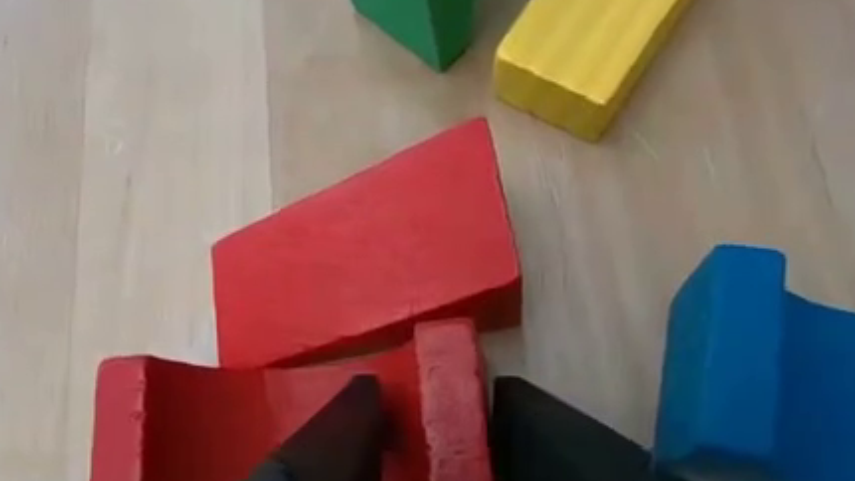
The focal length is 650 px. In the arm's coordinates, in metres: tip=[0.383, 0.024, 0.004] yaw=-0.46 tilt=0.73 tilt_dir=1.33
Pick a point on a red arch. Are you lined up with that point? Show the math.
Red arch: pixel (450, 426)
Going straight down, the gripper lands at: (440, 414)
Gap right in the picture ~ 0.003 m
Gap up in the picture ~ -0.006 m
Picture right, in the arm's axes = (cos(yaw), sin(yaw)) = (cos(-0.46), sin(-0.46)) = (0.896, -0.444)
Picture up, in the arm's axes = (-sin(yaw), cos(yaw)) = (0.444, 0.896)
Move = gap right * picture right + gap up * picture up = 0.003 * (0.896, -0.444) + (-0.006) * (0.444, 0.896) = (0.000, -0.007) m
New position = tip + move = (0.383, 0.024) + (0.000, -0.007) = (0.383, 0.017) m
Distance to move = sqrt(0.000**2 + (-0.007)**2) = 0.007 m
Lined up (within 0.02 m)? 0.007 < 0.02, so yes
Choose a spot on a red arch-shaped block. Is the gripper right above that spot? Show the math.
Red arch-shaped block: pixel (187, 444)
Going straight down, the gripper lands at: (440, 414)
Gap right in the picture ~ -0.039 m
Gap up in the picture ~ -0.006 m
Picture right, in the arm's axes = (cos(yaw), sin(yaw)) = (cos(-0.46), sin(-0.46)) = (0.896, -0.444)
Picture up, in the arm's axes = (-sin(yaw), cos(yaw)) = (0.444, 0.896)
Move = gap right * picture right + gap up * picture up = -0.039 * (0.896, -0.444) + (-0.006) * (0.444, 0.896) = (-0.038, 0.012) m
New position = tip + move = (0.383, 0.024) + (-0.038, 0.012) = (0.345, 0.036) m
Distance to move = sqrt((-0.038)**2 + 0.012**2) = 0.040 m
Lined up (within 0.02 m)? 0.040 >= 0.02, so no
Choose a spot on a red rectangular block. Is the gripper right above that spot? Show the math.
Red rectangular block: pixel (366, 247)
Going straight down, the gripper lands at: (440, 414)
Gap right in the picture ~ -0.011 m
Gap up in the picture ~ 0.027 m
Picture right, in the arm's axes = (cos(yaw), sin(yaw)) = (cos(-0.46), sin(-0.46)) = (0.896, -0.444)
Picture up, in the arm's axes = (-sin(yaw), cos(yaw)) = (0.444, 0.896)
Move = gap right * picture right + gap up * picture up = -0.011 * (0.896, -0.444) + 0.027 * (0.444, 0.896) = (0.002, 0.029) m
New position = tip + move = (0.383, 0.024) + (0.002, 0.029) = (0.385, 0.053) m
Distance to move = sqrt(0.002**2 + 0.029**2) = 0.029 m
Lined up (within 0.02 m)? 0.029 >= 0.02, so no
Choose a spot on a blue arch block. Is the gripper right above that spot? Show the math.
Blue arch block: pixel (816, 386)
Going straight down, the gripper lands at: (440, 414)
Gap right in the picture ~ 0.056 m
Gap up in the picture ~ 0.001 m
Picture right, in the arm's axes = (cos(yaw), sin(yaw)) = (cos(-0.46), sin(-0.46)) = (0.896, -0.444)
Picture up, in the arm's axes = (-sin(yaw), cos(yaw)) = (0.444, 0.896)
Move = gap right * picture right + gap up * picture up = 0.056 * (0.896, -0.444) + 0.001 * (0.444, 0.896) = (0.051, -0.024) m
New position = tip + move = (0.383, 0.024) + (0.051, -0.024) = (0.434, 0.000) m
Distance to move = sqrt(0.051**2 + (-0.024)**2) = 0.056 m
Lined up (within 0.02 m)? 0.056 >= 0.02, so no
